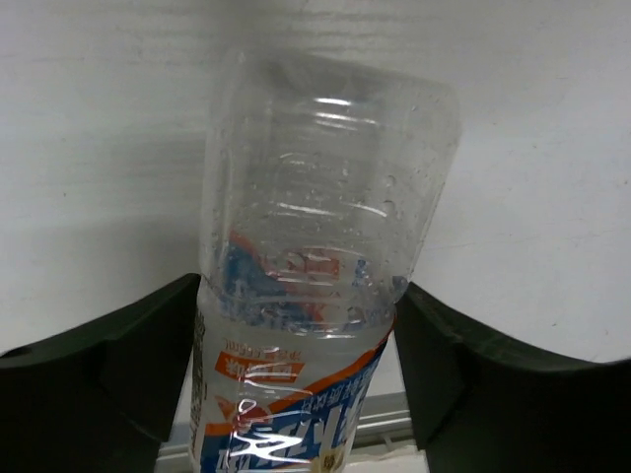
the point at (432, 417)-to-point at (457, 308) depth gap (cm):
9.9
deeper object, the point at (604, 374) vs the point at (68, 213):
point at (68, 213)
more distant: the point at (426, 169) or the point at (583, 259):
point at (583, 259)
the point at (280, 113) depth (from camera) (cm):
13.3
d(the point at (457, 308), the point at (280, 113)) (cm):
13.3
